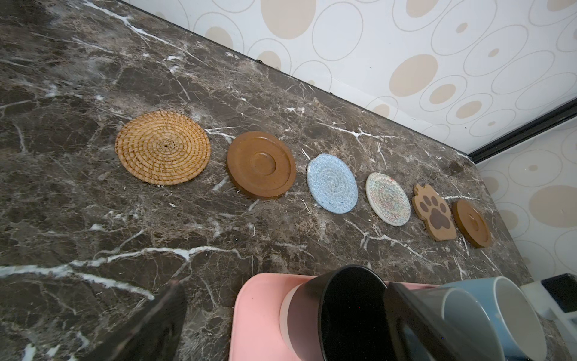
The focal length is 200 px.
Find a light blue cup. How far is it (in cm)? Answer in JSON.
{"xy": [487, 294], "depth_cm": 24.9}
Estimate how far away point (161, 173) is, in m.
0.247
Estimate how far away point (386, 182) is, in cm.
41.8
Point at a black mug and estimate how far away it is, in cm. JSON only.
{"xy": [345, 288], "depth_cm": 20.9}
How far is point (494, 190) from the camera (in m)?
0.658
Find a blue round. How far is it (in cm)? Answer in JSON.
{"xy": [331, 181], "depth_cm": 35.6}
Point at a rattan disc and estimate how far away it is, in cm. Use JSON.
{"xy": [163, 144], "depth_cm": 26.4}
